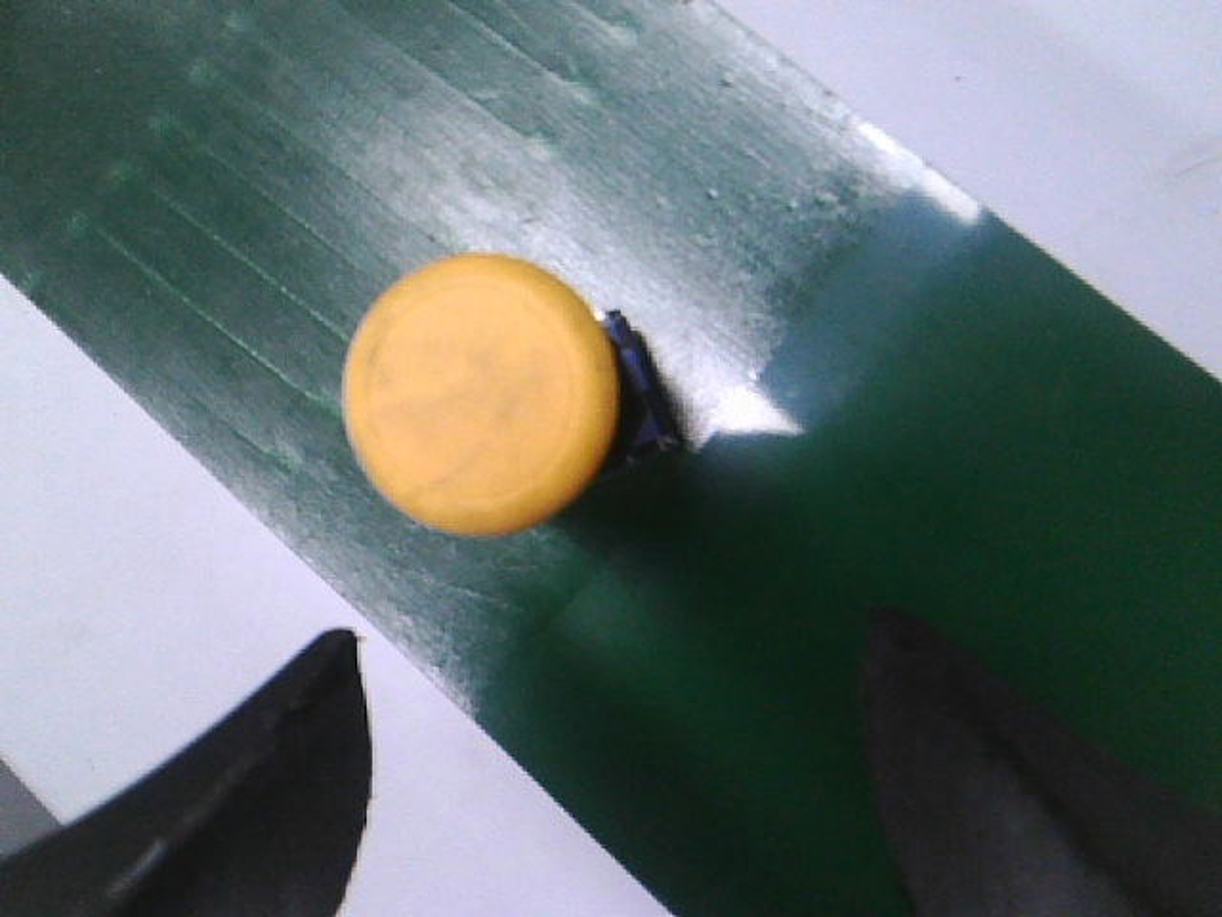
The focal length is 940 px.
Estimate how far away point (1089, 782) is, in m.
0.08
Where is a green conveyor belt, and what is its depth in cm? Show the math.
Location: (936, 430)
Endpoints: (390, 635), (873, 128)
Size in pixels = √((873 - 390)² + (635 - 128)²) = 700 px
True size ≈ 14.7 cm
Depth = focal length × true size / size in pixels = 940 × 14.7 / 700 = 19.7 cm
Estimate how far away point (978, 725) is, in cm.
8.6
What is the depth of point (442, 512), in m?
0.14
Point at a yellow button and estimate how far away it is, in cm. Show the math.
Location: (482, 383)
Endpoints: (481, 255), (481, 533)
Size in pixels = 533 - 255 = 278 px
True size ≈ 4.2 cm
Depth = focal length × true size / size in pixels = 940 × 4.2 / 278 = 14.2 cm
